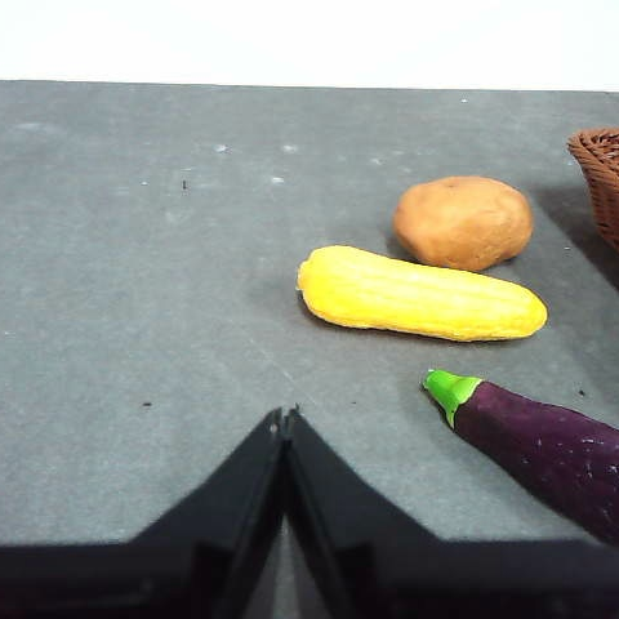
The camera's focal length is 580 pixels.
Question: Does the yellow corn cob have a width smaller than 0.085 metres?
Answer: Yes.

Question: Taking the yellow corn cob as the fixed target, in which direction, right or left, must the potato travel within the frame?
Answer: Left.

